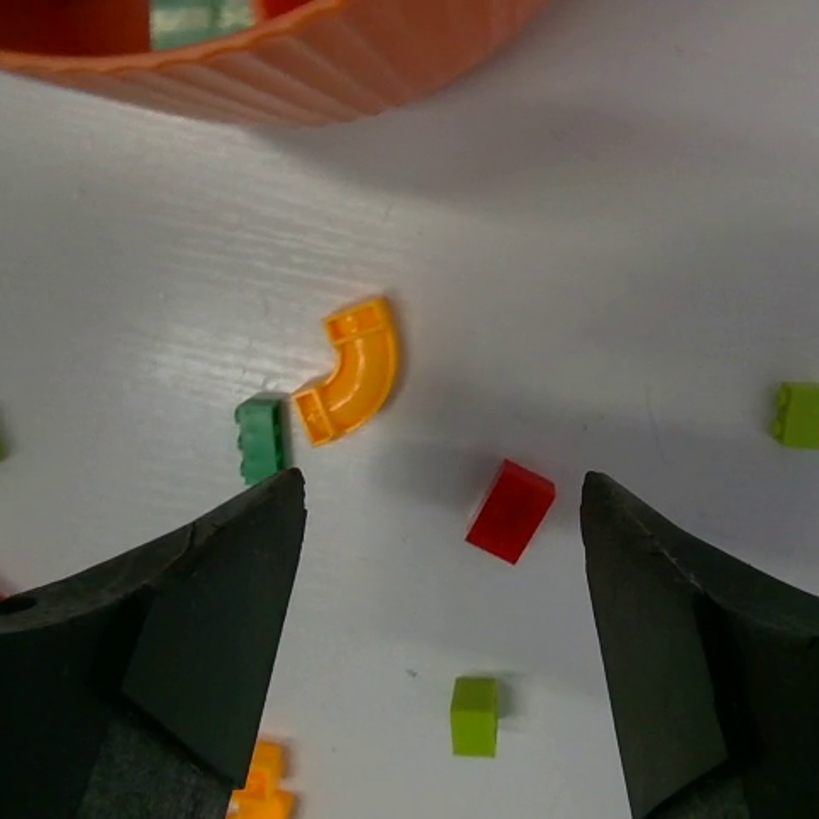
[request] A curtain drawn across the picture starting from the left side would cover which first, the green lego at (804,401) or the orange lego at (338,405)?
Options: the green lego | the orange lego
[reply] the orange lego
[request] After turning this image a quarter turn counterclockwise, is the green lego at (804,401) above or below the orange lego at (338,405)?
Options: above | below
[reply] above
